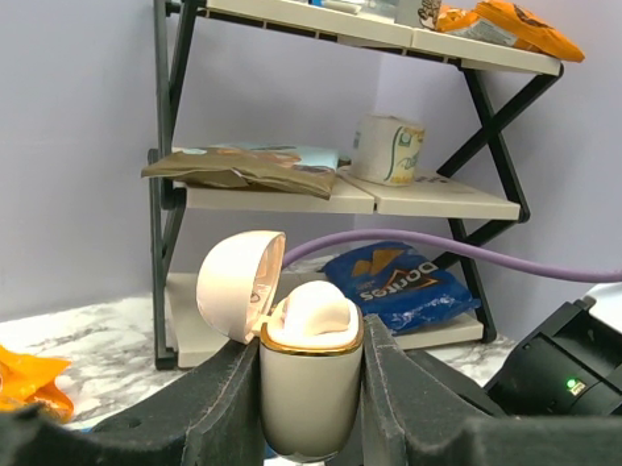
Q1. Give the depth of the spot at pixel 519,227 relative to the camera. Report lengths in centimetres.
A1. 86.0 centimetres

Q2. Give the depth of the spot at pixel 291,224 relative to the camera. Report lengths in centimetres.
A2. 100.8 centimetres

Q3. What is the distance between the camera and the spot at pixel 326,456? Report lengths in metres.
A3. 0.032 metres

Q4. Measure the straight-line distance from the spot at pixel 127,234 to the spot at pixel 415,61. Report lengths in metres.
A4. 0.604 metres

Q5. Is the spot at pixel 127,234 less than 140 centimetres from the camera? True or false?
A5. true

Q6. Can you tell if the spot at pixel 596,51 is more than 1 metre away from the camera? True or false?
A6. false

